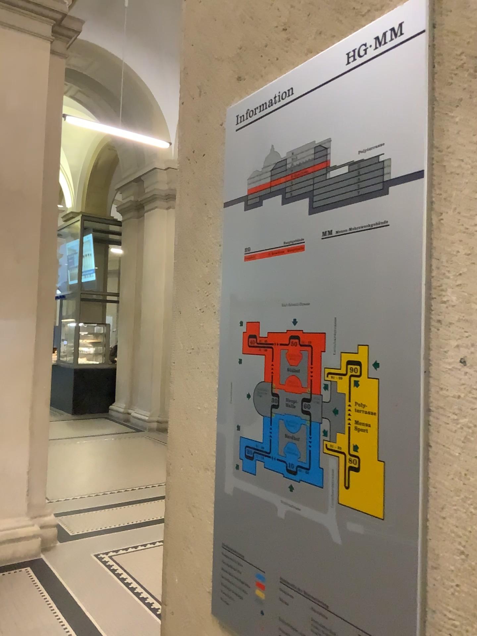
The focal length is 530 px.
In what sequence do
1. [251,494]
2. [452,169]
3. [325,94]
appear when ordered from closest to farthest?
[452,169] < [325,94] < [251,494]

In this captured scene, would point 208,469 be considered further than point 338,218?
Yes

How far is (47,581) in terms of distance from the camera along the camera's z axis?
11.4 feet

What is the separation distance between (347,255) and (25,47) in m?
4.23

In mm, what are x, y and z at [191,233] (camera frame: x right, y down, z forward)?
(-94, -157, 1076)

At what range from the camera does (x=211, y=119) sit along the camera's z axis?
1027mm

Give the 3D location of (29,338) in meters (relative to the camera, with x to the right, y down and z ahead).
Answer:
(-1.55, 0.20, 3.97)

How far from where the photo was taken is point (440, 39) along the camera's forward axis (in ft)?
2.03

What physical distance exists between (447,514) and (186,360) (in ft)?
1.96

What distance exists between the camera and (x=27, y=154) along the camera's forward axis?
4.00 meters

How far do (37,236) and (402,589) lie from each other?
3.90 metres

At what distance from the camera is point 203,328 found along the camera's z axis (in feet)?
3.32

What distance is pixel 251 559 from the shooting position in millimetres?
842

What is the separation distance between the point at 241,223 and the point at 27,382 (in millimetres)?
3493

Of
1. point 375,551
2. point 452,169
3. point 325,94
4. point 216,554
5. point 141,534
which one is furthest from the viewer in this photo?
point 141,534

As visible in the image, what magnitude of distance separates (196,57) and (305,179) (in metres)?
0.48

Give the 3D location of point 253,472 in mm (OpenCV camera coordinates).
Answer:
(25, 258, 849)

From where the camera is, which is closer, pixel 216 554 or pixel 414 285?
pixel 414 285

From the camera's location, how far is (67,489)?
4781 millimetres

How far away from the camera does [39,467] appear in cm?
409

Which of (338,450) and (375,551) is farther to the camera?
(338,450)

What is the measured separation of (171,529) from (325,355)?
0.58 metres

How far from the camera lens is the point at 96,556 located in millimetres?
3873
